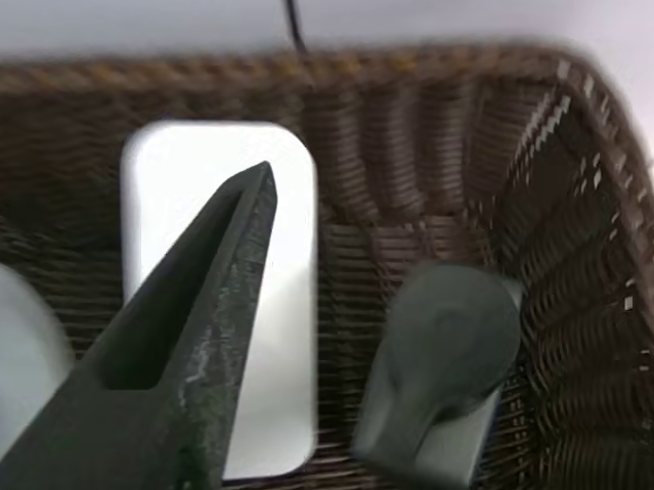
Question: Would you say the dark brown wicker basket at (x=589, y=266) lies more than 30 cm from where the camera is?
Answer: No.

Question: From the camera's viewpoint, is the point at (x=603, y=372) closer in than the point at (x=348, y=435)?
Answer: Yes.

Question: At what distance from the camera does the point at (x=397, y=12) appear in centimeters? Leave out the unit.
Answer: 23.1

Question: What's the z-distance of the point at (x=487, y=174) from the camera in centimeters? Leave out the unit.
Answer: 29.4

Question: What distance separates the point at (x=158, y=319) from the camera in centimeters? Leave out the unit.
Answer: 9.1

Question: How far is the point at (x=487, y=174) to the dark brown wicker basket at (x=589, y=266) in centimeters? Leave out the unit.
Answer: 7.3

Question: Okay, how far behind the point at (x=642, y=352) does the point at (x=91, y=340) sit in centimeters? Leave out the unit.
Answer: 10.7

